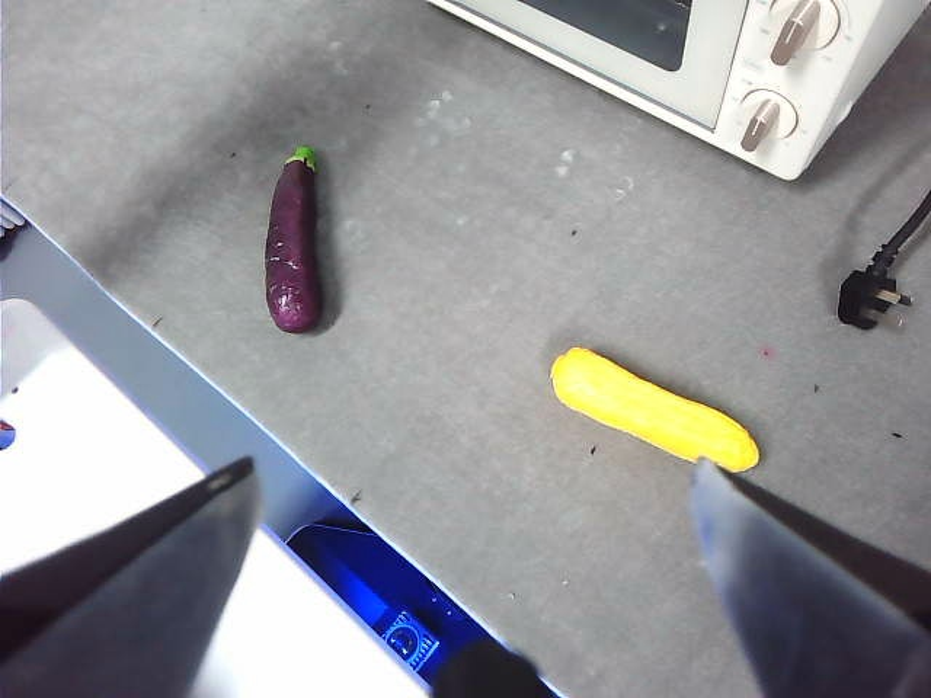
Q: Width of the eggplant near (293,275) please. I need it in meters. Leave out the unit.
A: 0.034
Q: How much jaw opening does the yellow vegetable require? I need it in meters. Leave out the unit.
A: 0.032
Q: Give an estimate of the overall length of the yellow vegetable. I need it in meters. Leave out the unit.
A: 0.132
